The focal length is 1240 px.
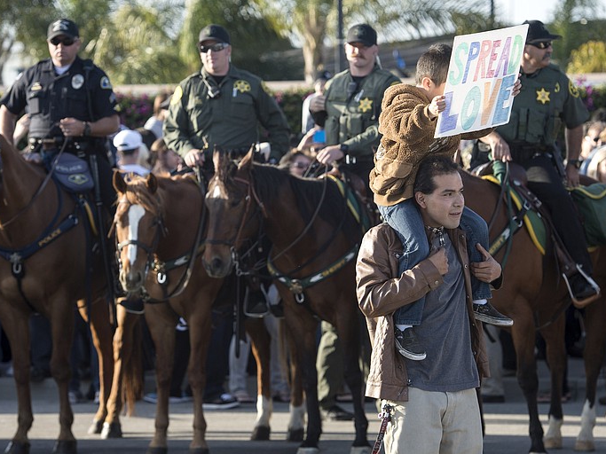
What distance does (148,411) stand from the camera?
12.0 metres

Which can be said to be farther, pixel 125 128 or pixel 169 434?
pixel 125 128

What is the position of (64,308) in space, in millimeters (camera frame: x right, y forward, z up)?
(-1898, 9825, -645)

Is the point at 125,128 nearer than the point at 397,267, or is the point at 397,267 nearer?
the point at 397,267

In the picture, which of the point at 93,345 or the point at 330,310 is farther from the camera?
the point at 93,345

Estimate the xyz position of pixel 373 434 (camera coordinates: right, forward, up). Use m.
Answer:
(0.59, 10.38, -1.74)

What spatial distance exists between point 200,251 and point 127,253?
77 centimetres

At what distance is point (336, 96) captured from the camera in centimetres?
1018

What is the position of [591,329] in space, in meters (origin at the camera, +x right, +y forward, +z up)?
(2.37, 10.21, -0.84)

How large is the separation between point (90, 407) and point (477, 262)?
24.6 feet

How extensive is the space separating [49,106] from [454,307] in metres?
5.80

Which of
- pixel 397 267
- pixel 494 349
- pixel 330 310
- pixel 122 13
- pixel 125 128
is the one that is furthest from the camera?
pixel 122 13

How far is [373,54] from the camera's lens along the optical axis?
10.1 meters

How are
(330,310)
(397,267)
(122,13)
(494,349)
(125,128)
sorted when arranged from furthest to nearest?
(122,13), (125,128), (494,349), (330,310), (397,267)

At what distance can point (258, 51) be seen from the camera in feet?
106

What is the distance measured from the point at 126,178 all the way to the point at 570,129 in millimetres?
3563

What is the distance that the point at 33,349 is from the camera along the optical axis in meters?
13.4

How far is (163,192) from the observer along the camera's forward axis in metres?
9.61

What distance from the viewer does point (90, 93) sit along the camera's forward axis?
34.7 feet

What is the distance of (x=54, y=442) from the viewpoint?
10388 mm

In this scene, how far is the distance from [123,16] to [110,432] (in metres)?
22.7

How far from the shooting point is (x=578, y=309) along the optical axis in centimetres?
1117

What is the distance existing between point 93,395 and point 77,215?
3.37 m
